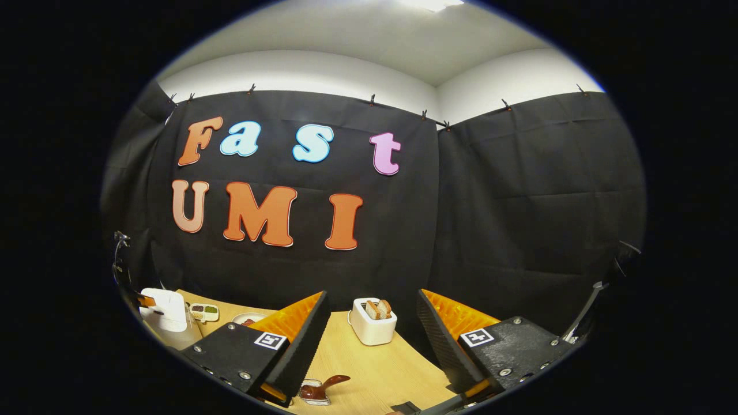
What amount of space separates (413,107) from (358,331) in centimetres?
190.4

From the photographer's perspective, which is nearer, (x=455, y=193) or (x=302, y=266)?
(x=302, y=266)

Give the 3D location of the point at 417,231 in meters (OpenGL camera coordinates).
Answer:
(0.254, -0.132, -0.984)

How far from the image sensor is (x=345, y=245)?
88.0 centimetres

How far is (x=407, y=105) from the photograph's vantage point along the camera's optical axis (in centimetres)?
143.4

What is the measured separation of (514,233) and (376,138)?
2.827 feet

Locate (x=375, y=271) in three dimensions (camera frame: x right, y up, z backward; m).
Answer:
(0.022, -0.366, -0.935)

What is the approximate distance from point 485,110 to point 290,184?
152.4 cm

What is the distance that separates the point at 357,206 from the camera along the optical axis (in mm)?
897

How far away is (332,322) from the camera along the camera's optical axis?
0.70 metres

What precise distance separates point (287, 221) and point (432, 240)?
30.65 inches

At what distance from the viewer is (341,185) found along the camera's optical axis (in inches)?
34.26

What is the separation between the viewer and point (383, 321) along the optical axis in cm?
52.6

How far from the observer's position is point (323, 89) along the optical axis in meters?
1.07

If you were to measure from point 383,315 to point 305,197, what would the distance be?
0.65 meters

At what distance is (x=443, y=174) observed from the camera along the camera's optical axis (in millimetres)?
1057

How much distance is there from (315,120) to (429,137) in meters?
0.69

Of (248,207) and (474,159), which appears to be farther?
(474,159)

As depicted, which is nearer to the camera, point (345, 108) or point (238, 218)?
point (238, 218)

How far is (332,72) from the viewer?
1088 millimetres

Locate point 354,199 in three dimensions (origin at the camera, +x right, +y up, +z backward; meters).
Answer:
(-0.079, 0.059, -0.890)
